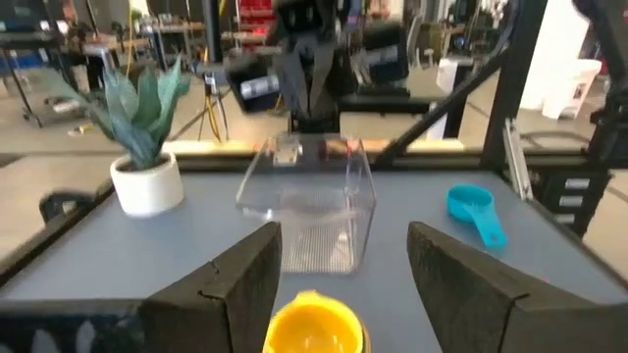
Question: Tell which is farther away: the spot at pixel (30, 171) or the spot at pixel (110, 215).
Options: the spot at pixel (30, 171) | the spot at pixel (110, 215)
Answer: the spot at pixel (30, 171)

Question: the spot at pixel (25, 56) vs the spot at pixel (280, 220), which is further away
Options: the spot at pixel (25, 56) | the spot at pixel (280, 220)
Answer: the spot at pixel (25, 56)

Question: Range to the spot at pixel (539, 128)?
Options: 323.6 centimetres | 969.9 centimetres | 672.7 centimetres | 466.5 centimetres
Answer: 323.6 centimetres

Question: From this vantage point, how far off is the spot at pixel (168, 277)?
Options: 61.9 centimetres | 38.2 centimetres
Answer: 38.2 centimetres

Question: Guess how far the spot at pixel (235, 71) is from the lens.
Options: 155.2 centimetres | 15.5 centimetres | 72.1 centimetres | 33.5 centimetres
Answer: 33.5 centimetres

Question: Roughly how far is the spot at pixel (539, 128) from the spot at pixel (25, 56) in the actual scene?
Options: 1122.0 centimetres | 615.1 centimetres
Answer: 615.1 centimetres

